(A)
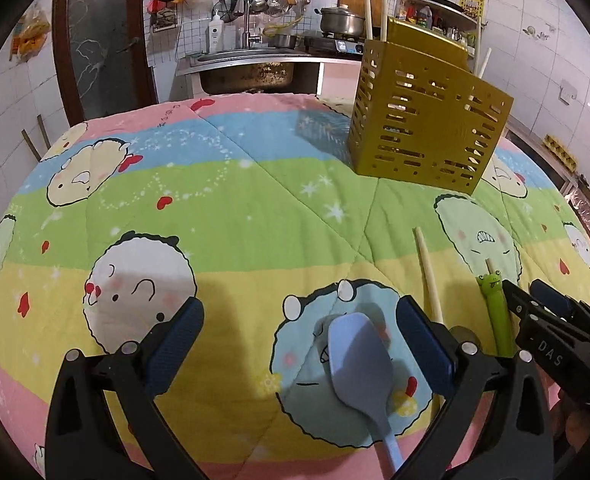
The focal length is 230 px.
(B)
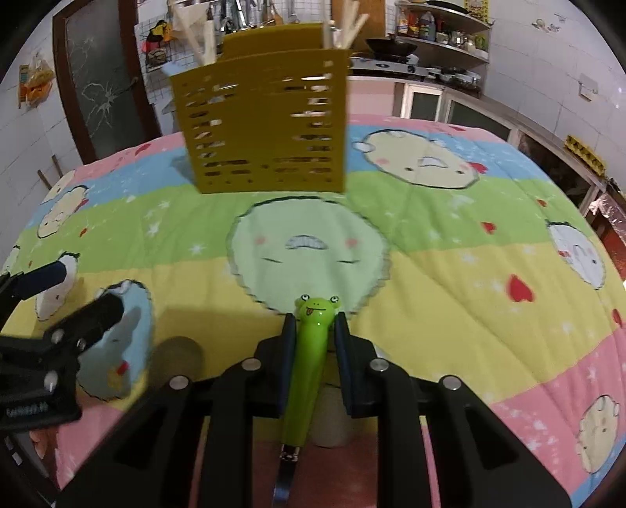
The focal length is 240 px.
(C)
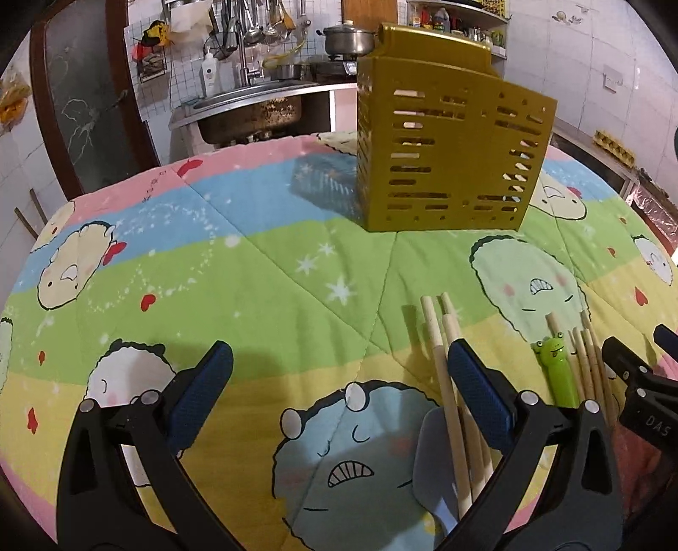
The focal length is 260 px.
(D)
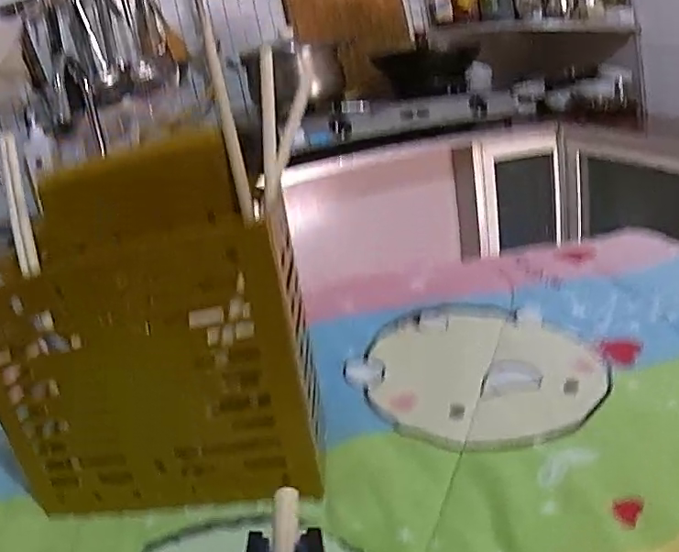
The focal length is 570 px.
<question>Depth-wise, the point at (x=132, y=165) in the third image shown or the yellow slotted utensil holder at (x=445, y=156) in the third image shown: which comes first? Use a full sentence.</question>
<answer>When the point at (x=132, y=165) in the third image shown and the yellow slotted utensil holder at (x=445, y=156) in the third image shown are compared by distance to the camera, the closer is the yellow slotted utensil holder at (x=445, y=156) in the third image shown.</answer>
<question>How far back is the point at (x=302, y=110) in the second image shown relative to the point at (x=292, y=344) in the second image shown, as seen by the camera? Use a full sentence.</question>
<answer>The point at (x=302, y=110) in the second image shown sits deeper in the scene than the point at (x=292, y=344) in the second image shown, by 2.7 inches.</answer>
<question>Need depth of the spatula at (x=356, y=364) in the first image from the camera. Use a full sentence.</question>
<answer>Relative to the camera, the spatula at (x=356, y=364) in the first image sits at a depth of 4.2 inches.</answer>
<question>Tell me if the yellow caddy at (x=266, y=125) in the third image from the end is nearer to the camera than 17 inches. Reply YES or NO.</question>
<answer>YES</answer>
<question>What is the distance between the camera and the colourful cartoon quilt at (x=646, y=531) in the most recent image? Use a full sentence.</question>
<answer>The range from the camera to the colourful cartoon quilt at (x=646, y=531) in the most recent image is 7.2 inches.</answer>
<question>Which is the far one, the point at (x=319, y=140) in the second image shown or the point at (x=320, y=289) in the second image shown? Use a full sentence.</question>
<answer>Between the point at (x=319, y=140) in the second image shown and the point at (x=320, y=289) in the second image shown, the one lying at greater depth is the point at (x=319, y=140) in the second image shown.</answer>
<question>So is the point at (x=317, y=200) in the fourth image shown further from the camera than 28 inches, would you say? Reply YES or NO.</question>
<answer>YES</answer>
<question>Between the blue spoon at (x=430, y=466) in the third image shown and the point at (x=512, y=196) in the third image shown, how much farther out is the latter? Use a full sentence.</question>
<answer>Depth-wise, the point at (x=512, y=196) in the third image shown exceeds the blue spoon at (x=430, y=466) in the third image shown by 3.6 inches.</answer>
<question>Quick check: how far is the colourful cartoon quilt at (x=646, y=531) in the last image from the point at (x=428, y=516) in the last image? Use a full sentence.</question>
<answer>The segment joining the colourful cartoon quilt at (x=646, y=531) in the last image and the point at (x=428, y=516) in the last image has a length of 3.7 inches.</answer>
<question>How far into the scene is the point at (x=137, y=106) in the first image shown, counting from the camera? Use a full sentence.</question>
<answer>The camera sees the point at (x=137, y=106) in the first image shown at a depth of 41.1 inches.</answer>
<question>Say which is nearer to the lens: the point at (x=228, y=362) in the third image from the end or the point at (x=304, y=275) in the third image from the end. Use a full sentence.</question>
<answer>Of the two, the point at (x=228, y=362) in the third image from the end and the point at (x=304, y=275) in the third image from the end, the one nearest the camera is the point at (x=228, y=362) in the third image from the end.</answer>
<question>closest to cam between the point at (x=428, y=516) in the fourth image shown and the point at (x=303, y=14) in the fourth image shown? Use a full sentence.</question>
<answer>For the point at (x=428, y=516) in the fourth image shown versus the point at (x=303, y=14) in the fourth image shown, closer to the camera is the point at (x=428, y=516) in the fourth image shown.</answer>
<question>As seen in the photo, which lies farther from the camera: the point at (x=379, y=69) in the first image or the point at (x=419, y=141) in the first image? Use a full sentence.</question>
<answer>In terms of distance to the camera, between the point at (x=379, y=69) in the first image and the point at (x=419, y=141) in the first image the larger belongs to the point at (x=419, y=141) in the first image.</answer>
